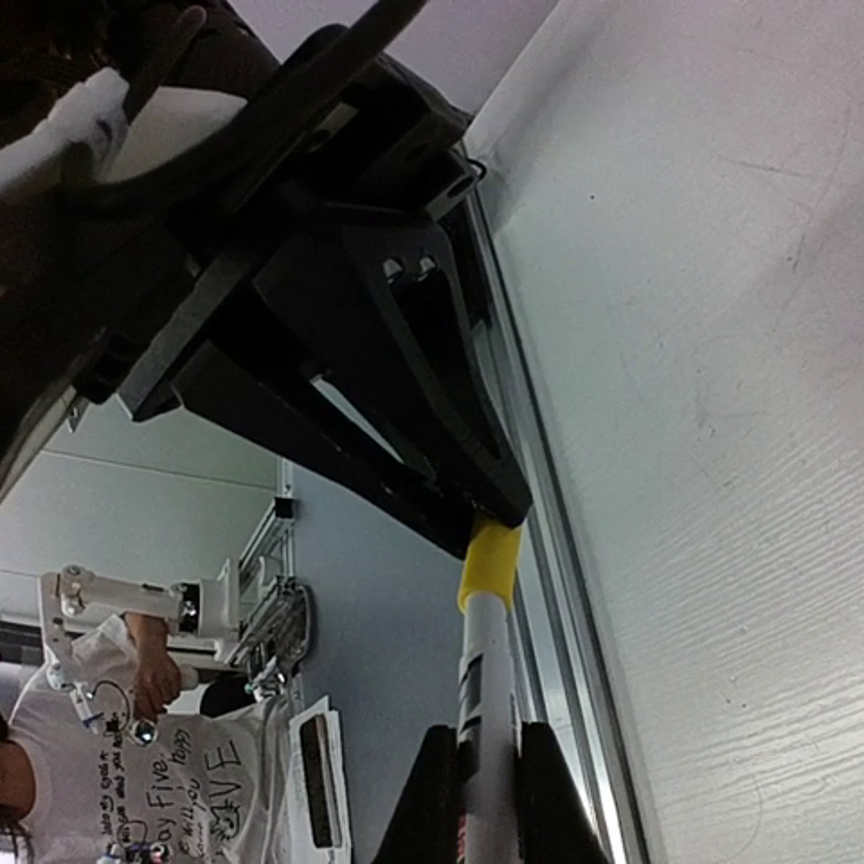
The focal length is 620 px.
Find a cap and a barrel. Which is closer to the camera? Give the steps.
Cap: at (492, 562), depth ≈ 13.2 cm
Barrel: at (485, 702), depth ≈ 9.8 cm
Compare the depths: 9.8 < 13.2
Closer: barrel
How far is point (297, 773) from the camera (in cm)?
64.2
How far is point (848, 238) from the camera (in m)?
0.24
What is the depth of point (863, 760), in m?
0.19
